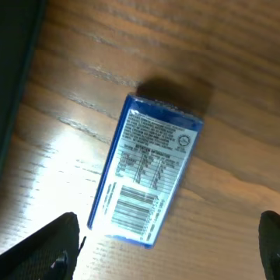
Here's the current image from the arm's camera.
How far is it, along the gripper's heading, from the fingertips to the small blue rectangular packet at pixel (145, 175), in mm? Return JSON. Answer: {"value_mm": 35}
